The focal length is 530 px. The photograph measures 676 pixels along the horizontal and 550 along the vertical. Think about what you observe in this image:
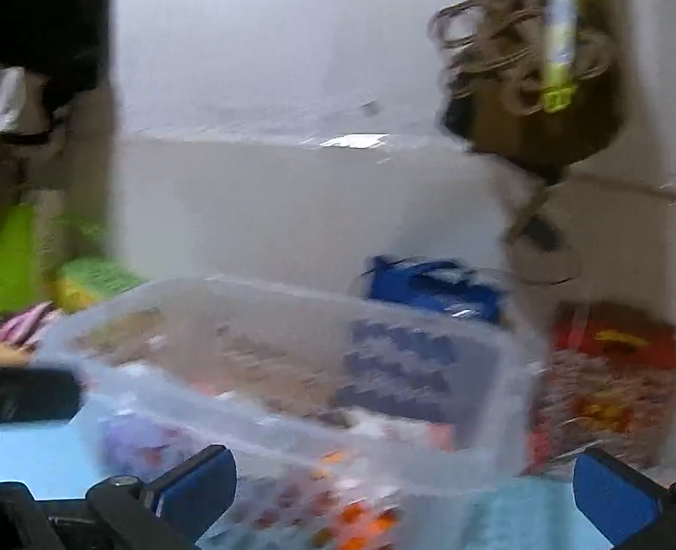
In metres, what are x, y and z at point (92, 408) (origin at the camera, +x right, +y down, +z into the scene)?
(-0.145, 0.073, 0.279)

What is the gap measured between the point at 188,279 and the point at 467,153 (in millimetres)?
687

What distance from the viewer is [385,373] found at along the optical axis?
39.6 cm

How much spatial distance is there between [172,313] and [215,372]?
0.213 feet

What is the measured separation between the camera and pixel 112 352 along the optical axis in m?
0.353

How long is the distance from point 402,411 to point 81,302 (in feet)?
3.105

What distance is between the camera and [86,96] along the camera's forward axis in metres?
1.182

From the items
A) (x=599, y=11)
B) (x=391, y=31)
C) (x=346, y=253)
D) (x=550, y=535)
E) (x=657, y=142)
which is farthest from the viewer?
(x=346, y=253)

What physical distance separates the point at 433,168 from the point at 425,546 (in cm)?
83.6

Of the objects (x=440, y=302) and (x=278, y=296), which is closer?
(x=278, y=296)

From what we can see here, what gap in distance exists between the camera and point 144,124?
115.4 cm

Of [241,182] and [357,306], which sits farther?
[241,182]

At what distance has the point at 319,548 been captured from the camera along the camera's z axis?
0.255 meters

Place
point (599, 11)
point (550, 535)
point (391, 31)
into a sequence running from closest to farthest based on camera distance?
point (550, 535) → point (599, 11) → point (391, 31)

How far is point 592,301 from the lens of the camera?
94.3 cm

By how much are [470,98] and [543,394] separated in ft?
1.917

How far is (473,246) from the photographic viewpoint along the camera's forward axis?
998 mm

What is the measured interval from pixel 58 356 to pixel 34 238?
3.164 feet

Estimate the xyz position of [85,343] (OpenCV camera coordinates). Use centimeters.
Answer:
(-17.0, 4.1, 32.5)

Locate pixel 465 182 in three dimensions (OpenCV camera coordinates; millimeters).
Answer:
(236, -177, 977)

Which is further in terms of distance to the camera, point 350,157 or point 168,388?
point 350,157

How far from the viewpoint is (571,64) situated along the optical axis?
60.2cm

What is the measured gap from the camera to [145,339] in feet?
1.284
